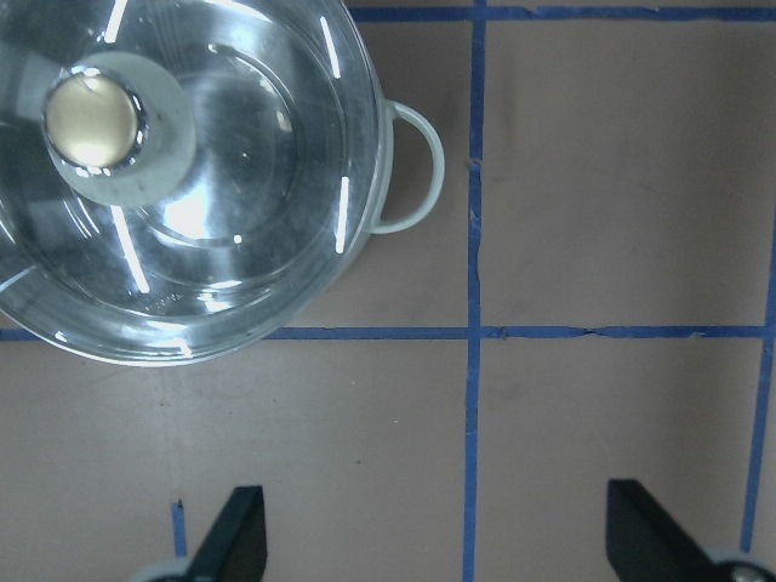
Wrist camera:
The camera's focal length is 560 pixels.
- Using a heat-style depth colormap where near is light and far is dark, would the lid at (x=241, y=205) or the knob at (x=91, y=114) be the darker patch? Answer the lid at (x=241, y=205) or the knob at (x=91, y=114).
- the lid
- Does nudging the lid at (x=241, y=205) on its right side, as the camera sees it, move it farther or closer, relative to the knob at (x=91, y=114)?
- closer
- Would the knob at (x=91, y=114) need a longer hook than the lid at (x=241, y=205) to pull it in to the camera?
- no
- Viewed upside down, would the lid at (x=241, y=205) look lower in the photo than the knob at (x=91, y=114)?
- no
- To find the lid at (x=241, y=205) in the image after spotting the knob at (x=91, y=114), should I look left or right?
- right
